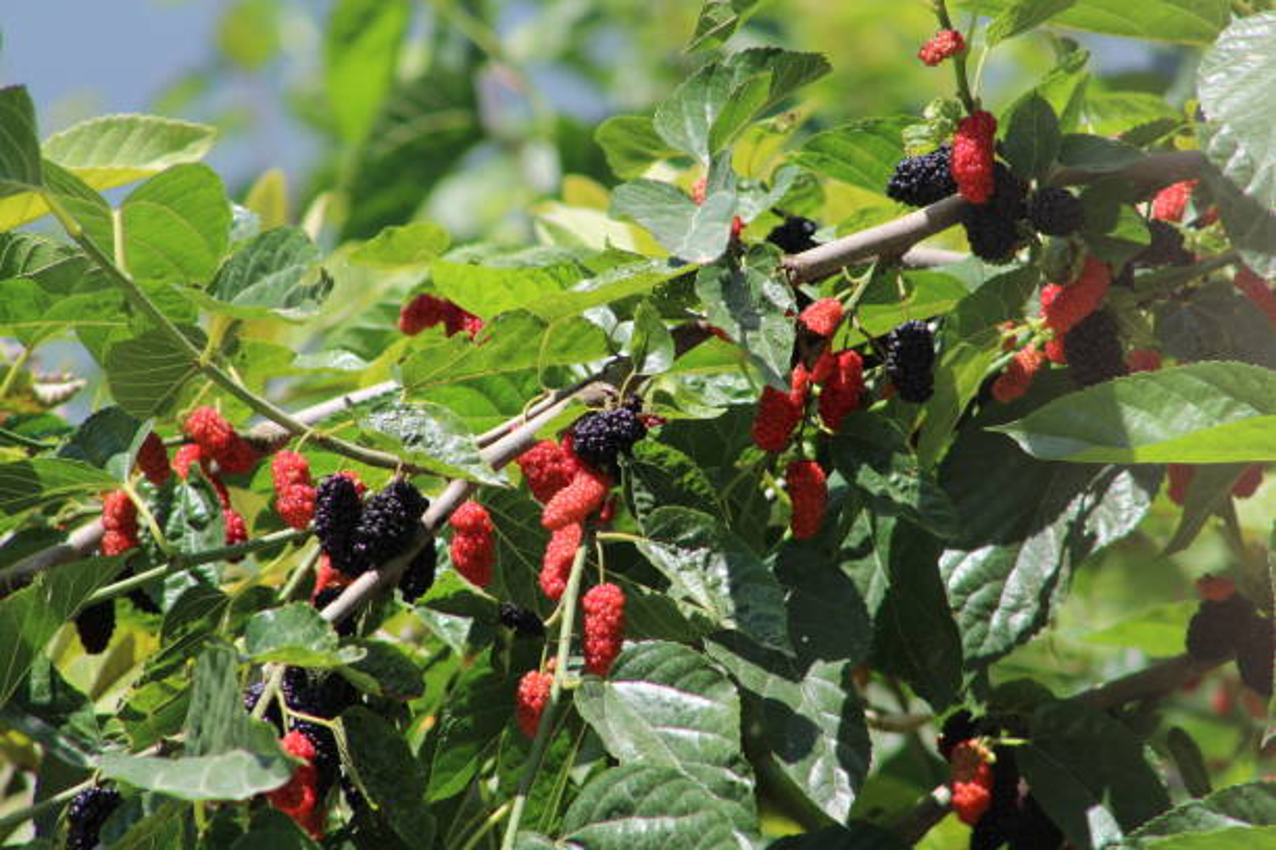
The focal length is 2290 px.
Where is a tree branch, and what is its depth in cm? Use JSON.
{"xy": [953, 209], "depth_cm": 59.6}
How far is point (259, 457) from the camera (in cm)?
62.8
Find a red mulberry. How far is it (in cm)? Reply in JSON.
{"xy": [603, 626], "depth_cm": 54.2}
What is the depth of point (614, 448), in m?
0.55
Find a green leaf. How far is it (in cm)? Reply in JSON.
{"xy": [1026, 534], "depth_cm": 62.9}
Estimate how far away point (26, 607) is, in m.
0.56
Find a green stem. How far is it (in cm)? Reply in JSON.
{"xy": [199, 355], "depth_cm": 55.4}
